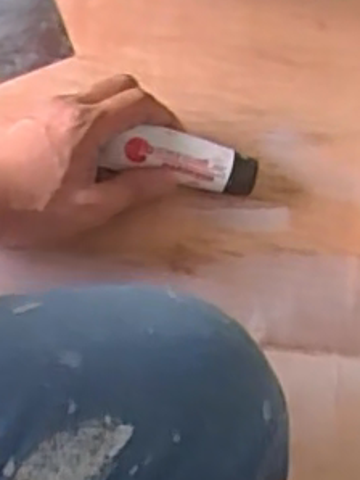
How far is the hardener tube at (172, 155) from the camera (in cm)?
58.7
